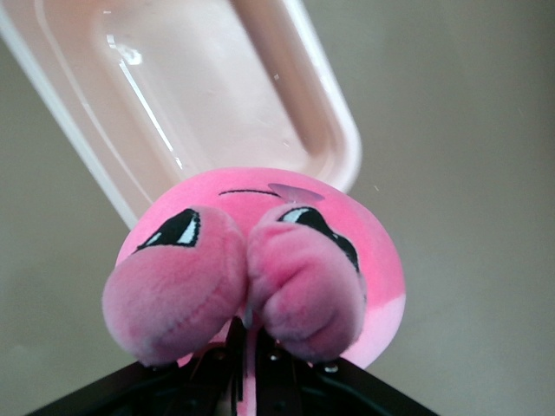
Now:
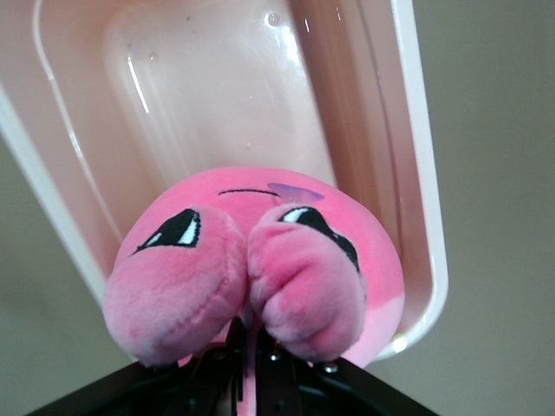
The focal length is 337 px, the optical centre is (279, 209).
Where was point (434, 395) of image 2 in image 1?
[424, 296]
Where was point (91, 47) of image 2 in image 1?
[81, 35]
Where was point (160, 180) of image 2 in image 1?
[147, 129]
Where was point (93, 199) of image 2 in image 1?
[90, 120]
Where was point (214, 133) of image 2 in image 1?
[181, 86]
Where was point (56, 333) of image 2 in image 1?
[88, 277]
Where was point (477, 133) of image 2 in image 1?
[389, 46]
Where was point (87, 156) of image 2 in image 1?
[83, 96]
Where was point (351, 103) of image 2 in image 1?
[276, 37]
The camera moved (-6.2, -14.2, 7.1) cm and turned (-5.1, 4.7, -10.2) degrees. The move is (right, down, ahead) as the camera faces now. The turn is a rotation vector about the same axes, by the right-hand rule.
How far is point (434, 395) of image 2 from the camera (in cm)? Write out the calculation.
Same point in image 1: (424, 296)
Lens distortion: small
With the camera's turn undone = (424, 296) rotated by (5.1, -4.7, 10.2) degrees = (376, 283)
Disparity in y = 283 - 395 = -112 px
Pixels from centre = 283 - 209 = 74 px
Depth = (focal length * move down - pixels from centre * move ahead) / disparity = (337 * (-14.2) - 74 * 7.1) / (-112) = (-4785.4 - 525.4) / (-112) = -5310.8 / (-112) = 47.4 cm
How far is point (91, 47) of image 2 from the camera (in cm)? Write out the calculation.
Same point in image 1: (81, 35)
Lens distortion: small
With the camera's turn undone = (81, 35) rotated by (5.1, -4.7, 10.2) degrees = (70, -55)
Disparity in y = -55 - 47 = -102 px
Pixels from centre = -55 - 209 = -264 px
Depth = (focal length * move down - pixels from centre * move ahead) / disparity = (337 * (-14.2) - (-264) * 7.1) / (-102) = (-4785.4 - (-1874.4)) / (-102) = -2911 / (-102) = 28.5 cm
